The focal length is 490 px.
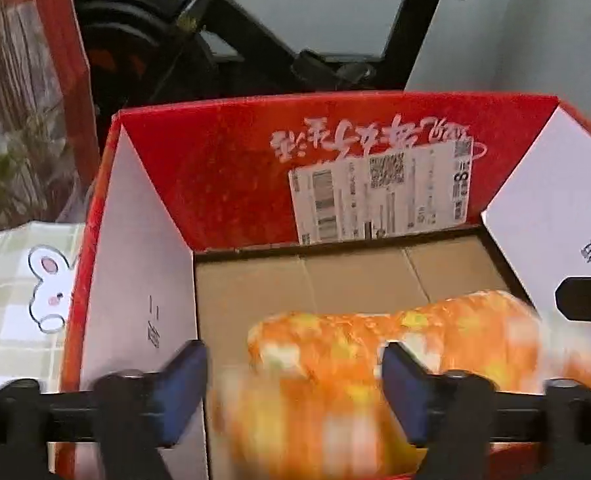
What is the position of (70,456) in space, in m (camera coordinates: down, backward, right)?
(0.062, -0.119, -0.064)

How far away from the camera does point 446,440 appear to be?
0.245 ft

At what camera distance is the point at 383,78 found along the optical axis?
35.62 inches

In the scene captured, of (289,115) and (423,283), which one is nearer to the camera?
(289,115)

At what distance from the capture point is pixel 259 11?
109.1 cm

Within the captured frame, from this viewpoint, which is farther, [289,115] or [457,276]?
[457,276]

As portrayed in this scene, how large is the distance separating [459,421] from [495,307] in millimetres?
129

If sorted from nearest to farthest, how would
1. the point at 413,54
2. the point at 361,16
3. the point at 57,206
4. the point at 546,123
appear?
the point at 546,123 < the point at 57,206 < the point at 413,54 < the point at 361,16

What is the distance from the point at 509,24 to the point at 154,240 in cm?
109.9

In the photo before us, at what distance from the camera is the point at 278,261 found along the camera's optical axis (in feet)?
1.152

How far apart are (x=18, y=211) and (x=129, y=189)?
0.539 metres

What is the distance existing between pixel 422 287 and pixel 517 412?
25.5 centimetres

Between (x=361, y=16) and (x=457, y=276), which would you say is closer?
(x=457, y=276)

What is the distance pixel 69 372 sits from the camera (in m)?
0.145

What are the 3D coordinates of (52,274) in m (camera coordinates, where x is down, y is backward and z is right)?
(0.027, -0.347, -0.188)

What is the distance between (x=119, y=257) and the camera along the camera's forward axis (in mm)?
215

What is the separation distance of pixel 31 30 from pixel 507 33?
1.029 metres

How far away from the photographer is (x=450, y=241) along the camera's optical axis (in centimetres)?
37.1

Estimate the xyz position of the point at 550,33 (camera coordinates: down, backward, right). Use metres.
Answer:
(-0.416, -0.829, 0.517)

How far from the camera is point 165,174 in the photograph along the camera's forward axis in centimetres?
29.8

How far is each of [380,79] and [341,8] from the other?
297 mm

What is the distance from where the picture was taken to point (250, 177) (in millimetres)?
310

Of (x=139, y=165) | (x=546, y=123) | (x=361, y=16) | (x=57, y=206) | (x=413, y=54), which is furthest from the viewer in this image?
(x=361, y=16)
